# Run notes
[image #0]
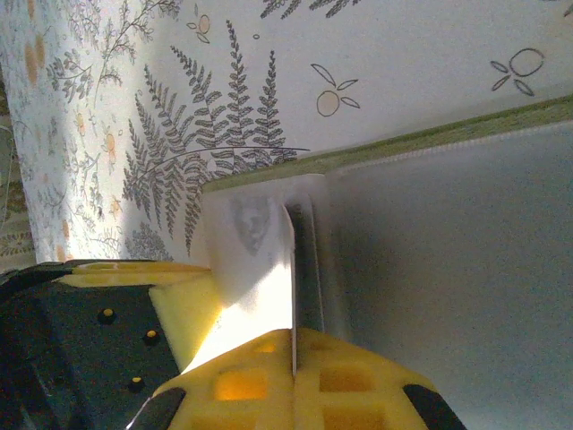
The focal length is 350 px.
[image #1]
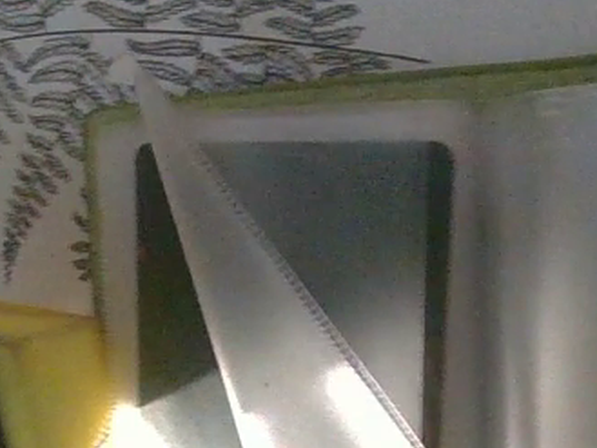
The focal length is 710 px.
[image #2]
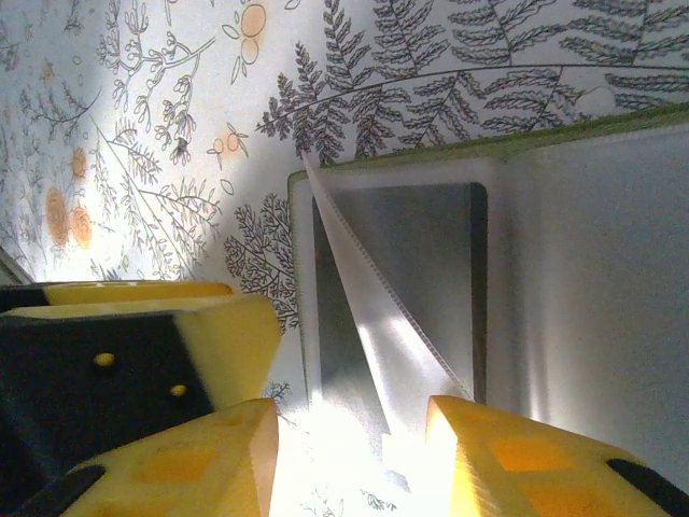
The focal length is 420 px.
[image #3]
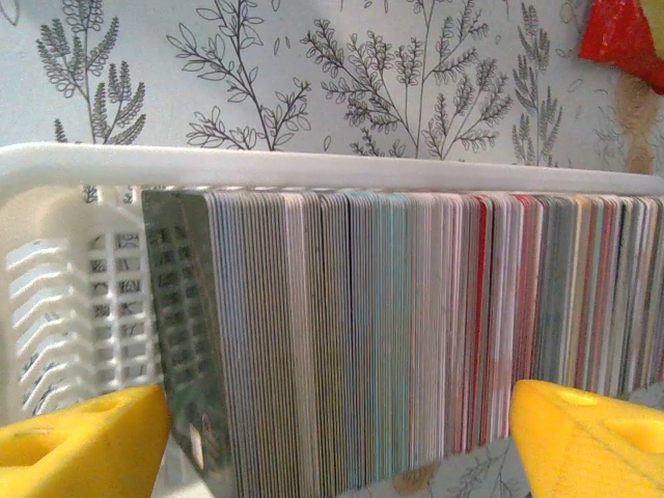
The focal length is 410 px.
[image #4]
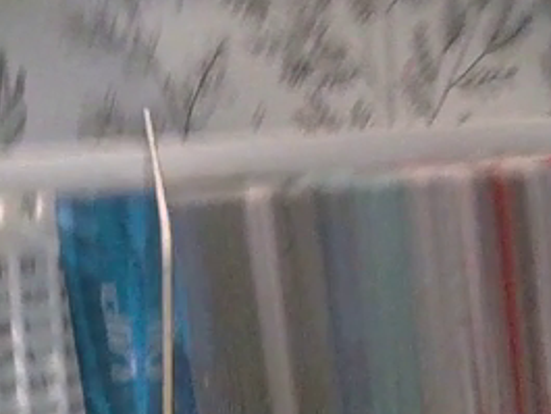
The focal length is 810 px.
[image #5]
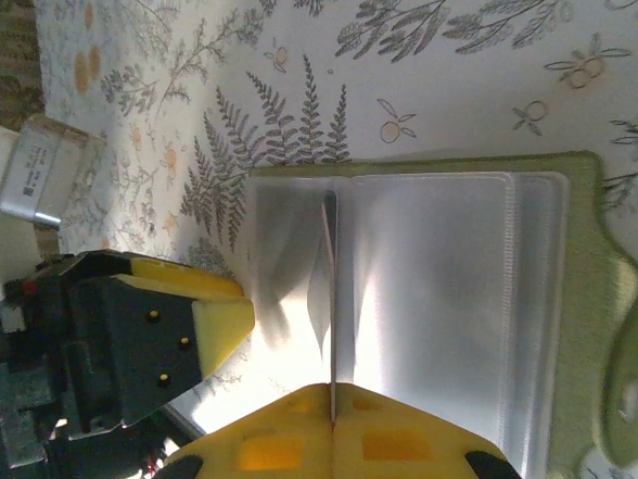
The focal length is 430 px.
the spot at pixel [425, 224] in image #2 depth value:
10.8 centimetres
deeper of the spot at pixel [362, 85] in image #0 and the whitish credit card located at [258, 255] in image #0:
the whitish credit card located at [258, 255] in image #0
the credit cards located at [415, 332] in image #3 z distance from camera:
11.4 centimetres
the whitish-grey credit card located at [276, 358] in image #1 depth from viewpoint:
11.6 centimetres
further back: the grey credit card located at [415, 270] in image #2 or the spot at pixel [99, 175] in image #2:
the spot at pixel [99, 175] in image #2
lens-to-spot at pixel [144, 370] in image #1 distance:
13.4 centimetres
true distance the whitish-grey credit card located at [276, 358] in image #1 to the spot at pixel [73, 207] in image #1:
5.5 centimetres
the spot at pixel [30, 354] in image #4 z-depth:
19.6 centimetres
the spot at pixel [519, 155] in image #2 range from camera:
9.5 centimetres
